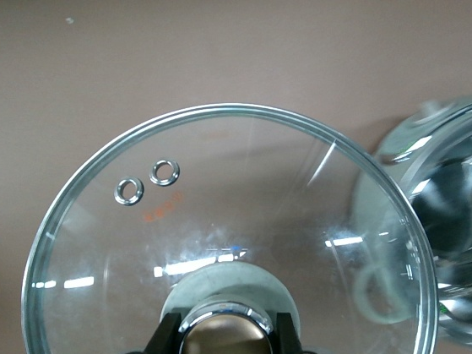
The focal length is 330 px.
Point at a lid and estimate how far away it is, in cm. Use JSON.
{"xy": [90, 289], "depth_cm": 20.9}
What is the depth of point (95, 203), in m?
0.201
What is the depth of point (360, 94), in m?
0.401
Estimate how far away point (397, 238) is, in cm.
20.8
